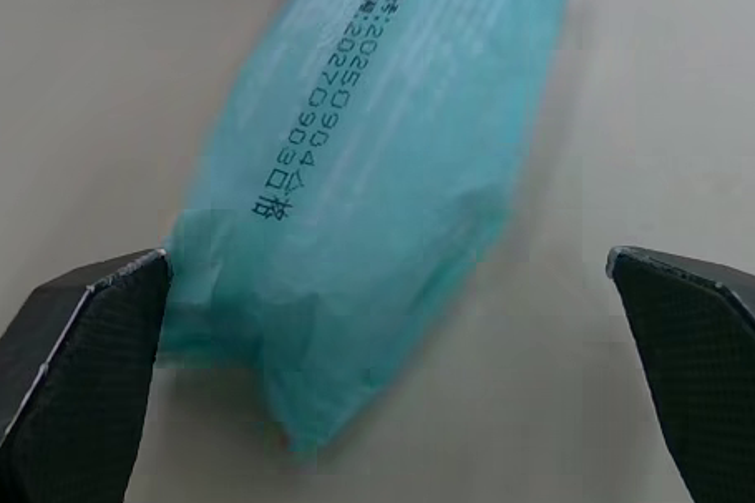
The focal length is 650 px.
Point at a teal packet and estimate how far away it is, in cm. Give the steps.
Location: (367, 148)
Edges: (233, 92), (503, 223)
Span in the image = √((503 - 233)² + (223 - 92)²) = 300 px
Physical span ≈ 5.2 cm
Distance from the camera = focal length × physical span / span in the image = 650 × 5.2 / 300 = 11.3 cm
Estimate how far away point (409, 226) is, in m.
0.101
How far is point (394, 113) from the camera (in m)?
0.108
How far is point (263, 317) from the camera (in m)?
0.095
